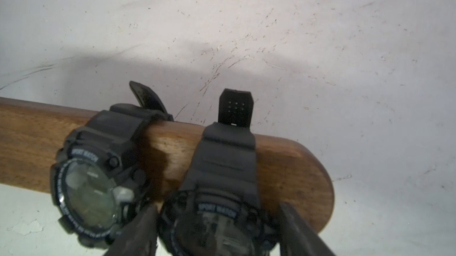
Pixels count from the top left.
What left-right and up-down translation of the end effector aligns it with the wooden stand at x=13, y=137, leaving depth alone in millimeters? Reply in plain English.
Slide 124 mm left and 16 mm up.

Tell me how far the end effector's fingertips are from the chunky watch at x=211, y=230. (in millimeters) Reply in plain English.
12 mm, roughly.

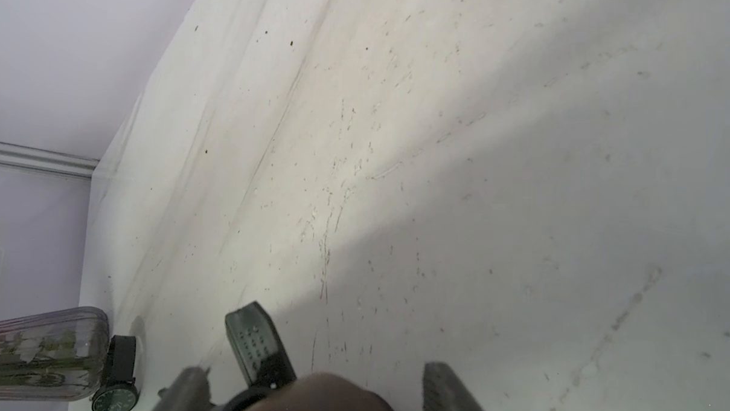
What left-right and up-down translation of the end effector aligns it with the loose black watch at x=115, y=396, leaving depth alone in millimeters? Reply in plain English.
Slide 194 mm left and 285 mm down.

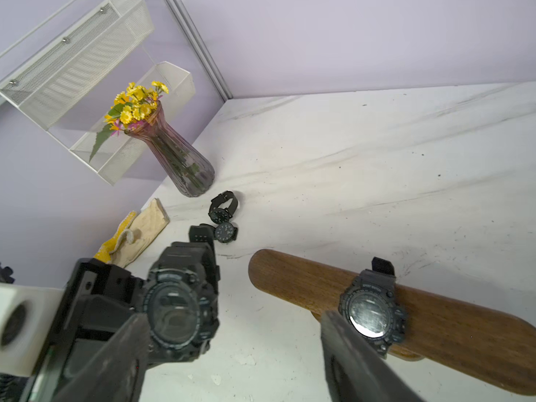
What left-right and up-down translation of the end effector aligns it with the stand at x=454, y=331, leaving depth alone in millimeters? Reply in plain English.
Slide 175 mm right and 94 mm down.

